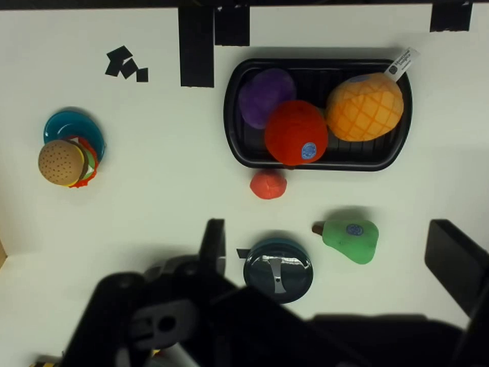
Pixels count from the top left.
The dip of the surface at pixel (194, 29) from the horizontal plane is 0°.
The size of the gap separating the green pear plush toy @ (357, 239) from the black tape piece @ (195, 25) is 264 millimetres.
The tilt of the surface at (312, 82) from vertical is 87°.
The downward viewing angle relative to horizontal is 69°.
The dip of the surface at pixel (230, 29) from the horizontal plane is 1°.
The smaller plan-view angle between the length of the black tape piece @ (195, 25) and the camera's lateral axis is 89°.
